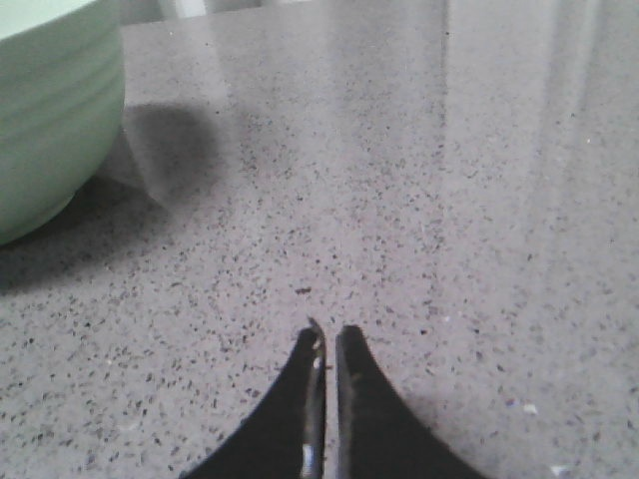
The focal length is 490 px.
Give me the range from the camera to point 575,231. [meters]
0.205 m.
Tell me the distance between point 196,456 and point 217,261. [meters]
0.088 m.
What's the camera depth reading for point 243,181 in meters?
0.270 m.
how far between point 21,141 and point 140,428
[meters]
0.119 m.
